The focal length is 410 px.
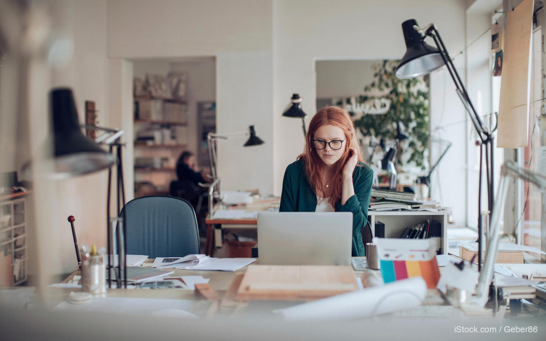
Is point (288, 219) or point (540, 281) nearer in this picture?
point (288, 219)

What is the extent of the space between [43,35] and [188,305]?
1.01 m

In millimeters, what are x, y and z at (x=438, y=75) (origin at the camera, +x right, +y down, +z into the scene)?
(1939, -1121, 4871)

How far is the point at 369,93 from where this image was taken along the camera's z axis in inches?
274

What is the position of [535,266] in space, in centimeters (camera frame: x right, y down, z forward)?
(154, 57, 243)

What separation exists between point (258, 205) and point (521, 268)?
1922 mm

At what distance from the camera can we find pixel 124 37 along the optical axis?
4.68 meters

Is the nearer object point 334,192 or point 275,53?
point 334,192

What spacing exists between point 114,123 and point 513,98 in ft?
12.9

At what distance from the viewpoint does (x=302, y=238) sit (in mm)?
1471

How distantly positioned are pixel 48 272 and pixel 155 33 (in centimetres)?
382

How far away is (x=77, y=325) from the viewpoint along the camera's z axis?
122cm

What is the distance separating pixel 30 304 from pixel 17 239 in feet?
6.93

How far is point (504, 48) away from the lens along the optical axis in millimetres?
2934

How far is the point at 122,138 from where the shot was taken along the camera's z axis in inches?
191

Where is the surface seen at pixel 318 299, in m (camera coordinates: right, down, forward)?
(0.13, 0.37, 1.18)

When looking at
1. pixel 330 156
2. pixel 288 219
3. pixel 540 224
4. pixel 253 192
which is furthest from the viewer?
pixel 253 192

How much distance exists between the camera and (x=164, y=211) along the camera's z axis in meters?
2.22

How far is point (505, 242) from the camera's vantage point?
3291mm

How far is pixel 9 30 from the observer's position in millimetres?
1509

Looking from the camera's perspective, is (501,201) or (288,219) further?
(288,219)

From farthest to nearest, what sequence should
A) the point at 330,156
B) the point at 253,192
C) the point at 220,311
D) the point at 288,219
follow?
the point at 253,192
the point at 330,156
the point at 288,219
the point at 220,311

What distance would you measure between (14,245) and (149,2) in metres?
2.96
